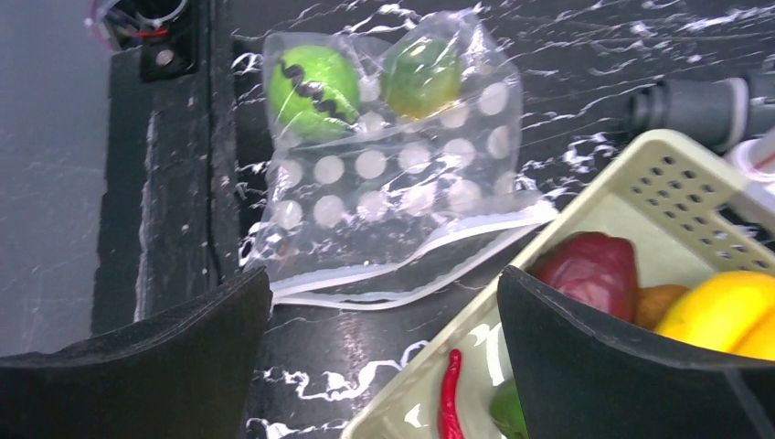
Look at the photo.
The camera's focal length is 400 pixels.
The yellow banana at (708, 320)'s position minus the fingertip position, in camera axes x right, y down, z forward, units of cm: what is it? [19.2, 3.8, 7.5]
